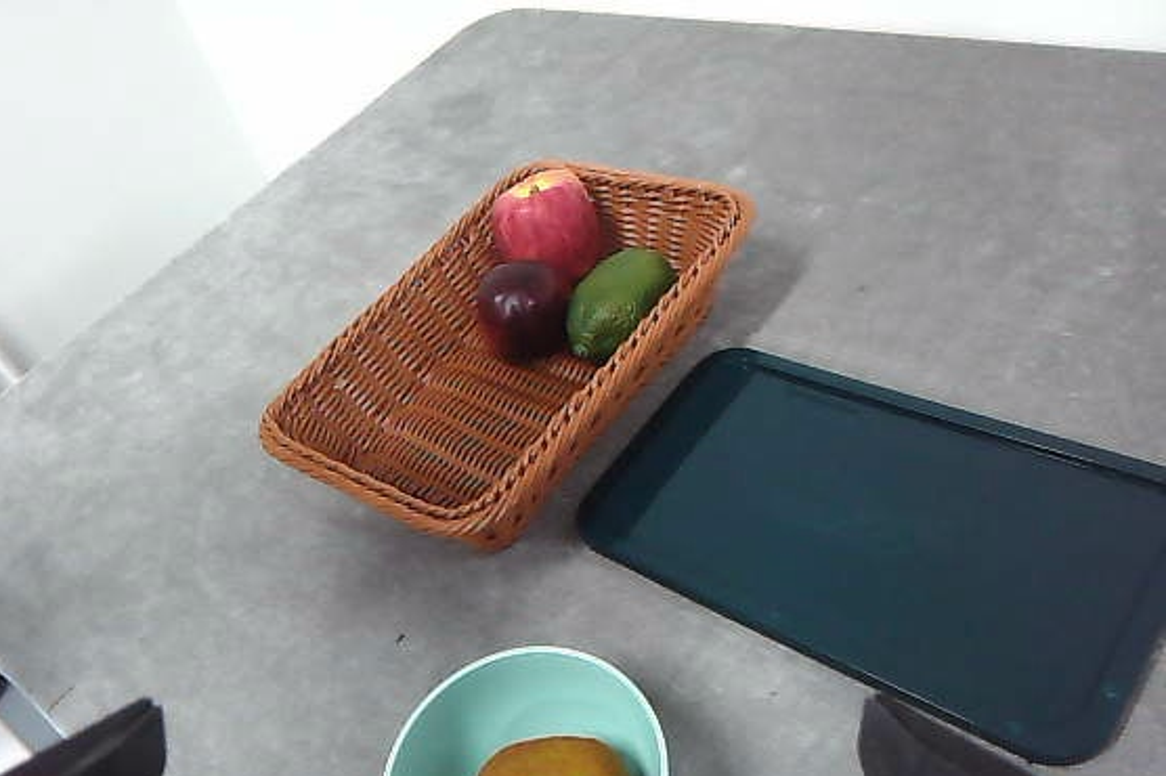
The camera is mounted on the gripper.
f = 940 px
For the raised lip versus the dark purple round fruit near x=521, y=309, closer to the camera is the raised lip.
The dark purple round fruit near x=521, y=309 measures 5.6 centimetres across.
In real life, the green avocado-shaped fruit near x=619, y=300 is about 7.7 centimetres long.
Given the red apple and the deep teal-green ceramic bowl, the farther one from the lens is the red apple.
